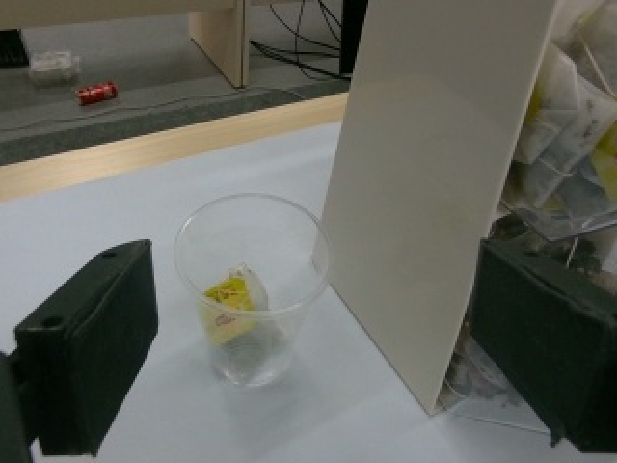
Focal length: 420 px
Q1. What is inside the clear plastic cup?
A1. A tea bag with a yellow tag is inside the cup.

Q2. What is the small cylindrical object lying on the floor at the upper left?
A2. A red can

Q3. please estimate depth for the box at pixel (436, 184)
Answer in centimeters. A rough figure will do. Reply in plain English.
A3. I'd estimate 18 centimetres.

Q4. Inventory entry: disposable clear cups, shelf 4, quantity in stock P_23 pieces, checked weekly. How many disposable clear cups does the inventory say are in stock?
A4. The inventory lists P_23 pieces in stock.

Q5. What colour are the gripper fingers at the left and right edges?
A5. The gripper fingers are black.

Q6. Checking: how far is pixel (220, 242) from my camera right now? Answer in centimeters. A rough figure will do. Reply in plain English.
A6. Maybe 21 centimetres.

